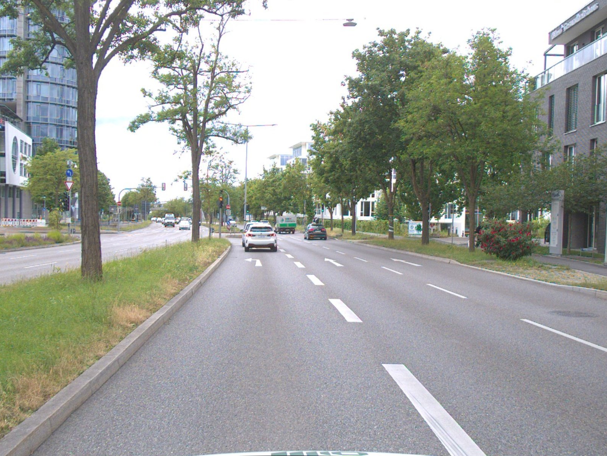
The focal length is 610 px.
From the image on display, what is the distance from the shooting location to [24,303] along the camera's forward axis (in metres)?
9.73

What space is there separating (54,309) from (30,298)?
1870mm

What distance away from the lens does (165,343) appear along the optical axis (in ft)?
25.6

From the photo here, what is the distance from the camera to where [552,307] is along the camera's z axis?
11943mm

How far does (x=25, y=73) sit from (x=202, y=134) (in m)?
17.5

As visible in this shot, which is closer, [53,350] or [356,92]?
[53,350]

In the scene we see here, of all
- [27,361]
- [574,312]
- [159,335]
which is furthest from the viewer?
[574,312]

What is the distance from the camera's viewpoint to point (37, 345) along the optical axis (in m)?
6.40

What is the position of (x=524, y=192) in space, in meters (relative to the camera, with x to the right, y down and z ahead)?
(13.21, -2.05, 36.97)

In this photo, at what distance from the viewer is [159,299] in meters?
11.0

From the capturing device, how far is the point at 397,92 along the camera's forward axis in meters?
32.2

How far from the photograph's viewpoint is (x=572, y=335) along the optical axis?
8937 millimetres

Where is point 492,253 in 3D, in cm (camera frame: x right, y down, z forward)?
(739, 94, 2415)

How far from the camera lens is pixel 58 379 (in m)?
5.39

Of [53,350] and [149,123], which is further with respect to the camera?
[149,123]

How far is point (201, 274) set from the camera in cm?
1718

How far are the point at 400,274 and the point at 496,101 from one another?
36.3 ft

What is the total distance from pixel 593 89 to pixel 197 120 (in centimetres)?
2264

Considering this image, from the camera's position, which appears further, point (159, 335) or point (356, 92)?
point (356, 92)

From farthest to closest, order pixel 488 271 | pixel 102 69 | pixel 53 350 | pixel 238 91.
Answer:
pixel 238 91, pixel 488 271, pixel 102 69, pixel 53 350

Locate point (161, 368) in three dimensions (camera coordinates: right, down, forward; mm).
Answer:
(-1503, 1422, 6470)

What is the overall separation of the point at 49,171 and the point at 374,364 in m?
75.4

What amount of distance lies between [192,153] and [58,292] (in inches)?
881
